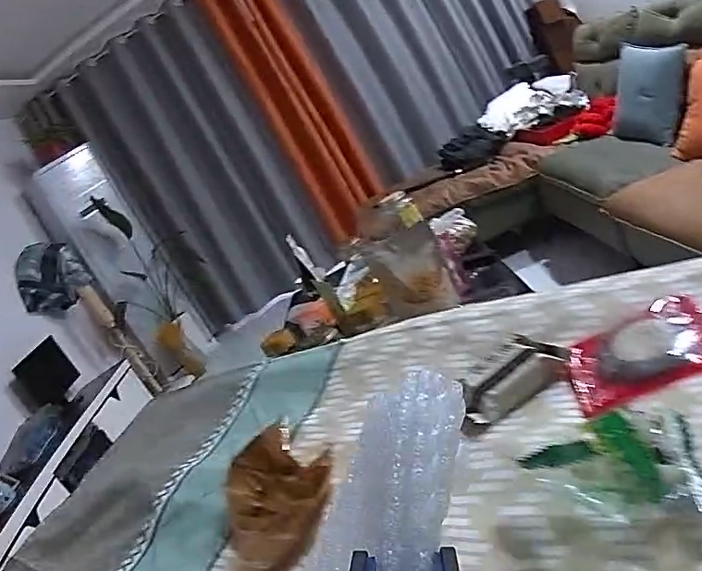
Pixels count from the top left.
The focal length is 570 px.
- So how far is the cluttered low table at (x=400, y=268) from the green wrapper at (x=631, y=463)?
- 1.06 m.
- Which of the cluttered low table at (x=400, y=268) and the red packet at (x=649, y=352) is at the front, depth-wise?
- The red packet.
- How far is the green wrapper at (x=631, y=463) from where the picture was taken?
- 0.17 m.
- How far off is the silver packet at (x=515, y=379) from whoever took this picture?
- 0.28 m.
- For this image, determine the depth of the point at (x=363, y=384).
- 0.37 m.
